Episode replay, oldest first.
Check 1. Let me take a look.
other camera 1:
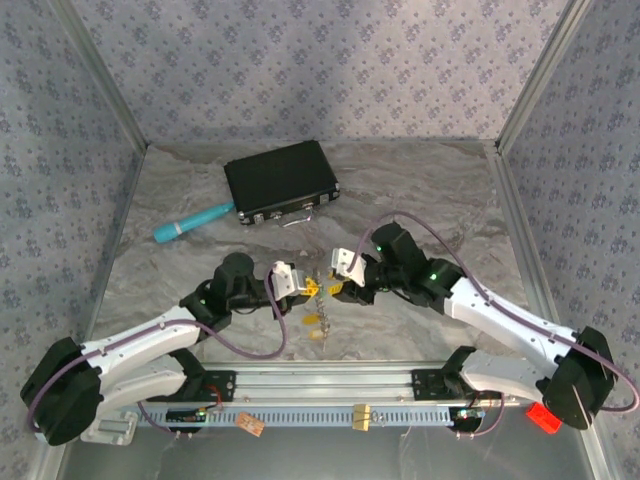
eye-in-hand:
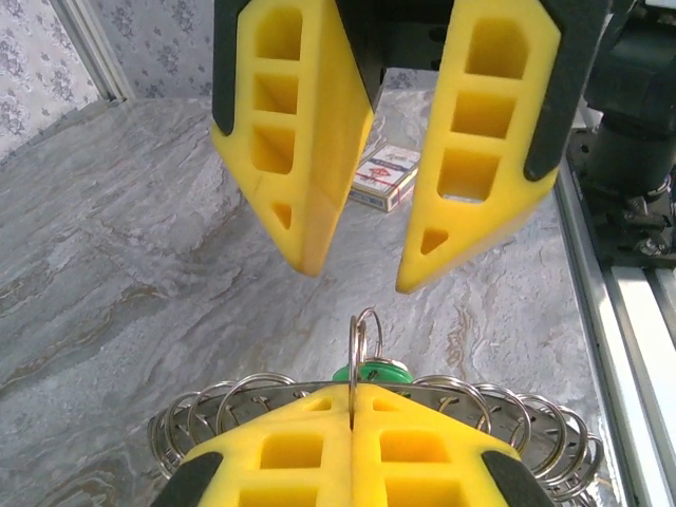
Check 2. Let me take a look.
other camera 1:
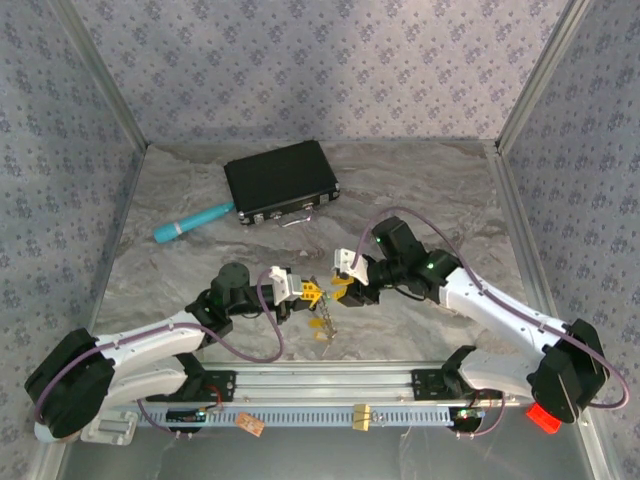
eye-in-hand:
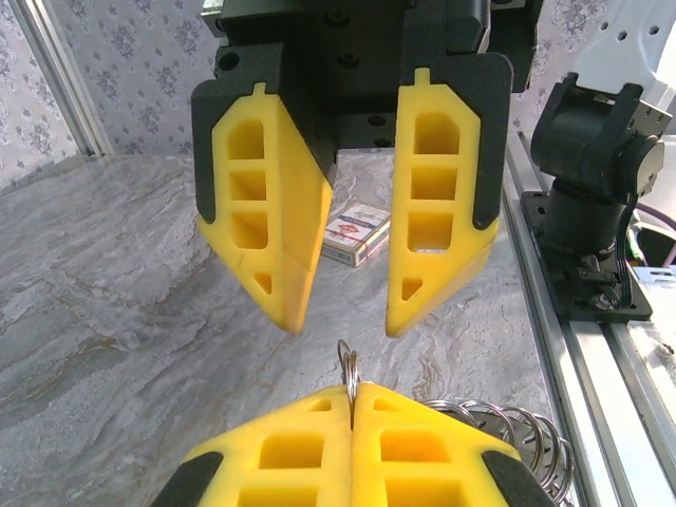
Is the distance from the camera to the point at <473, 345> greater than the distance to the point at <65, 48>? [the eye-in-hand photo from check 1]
nope
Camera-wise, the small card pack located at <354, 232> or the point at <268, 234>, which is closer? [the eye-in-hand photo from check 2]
the point at <268, 234>
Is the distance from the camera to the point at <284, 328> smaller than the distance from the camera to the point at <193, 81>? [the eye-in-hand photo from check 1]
yep
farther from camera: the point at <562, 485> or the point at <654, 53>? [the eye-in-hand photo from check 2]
the point at <654, 53>
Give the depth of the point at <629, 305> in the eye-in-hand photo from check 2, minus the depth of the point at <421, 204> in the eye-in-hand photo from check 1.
24.4 centimetres
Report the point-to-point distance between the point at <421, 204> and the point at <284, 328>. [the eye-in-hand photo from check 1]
24.7 centimetres
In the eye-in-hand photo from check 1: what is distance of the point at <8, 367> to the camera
31.9 centimetres
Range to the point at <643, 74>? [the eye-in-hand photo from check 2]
28.1 centimetres
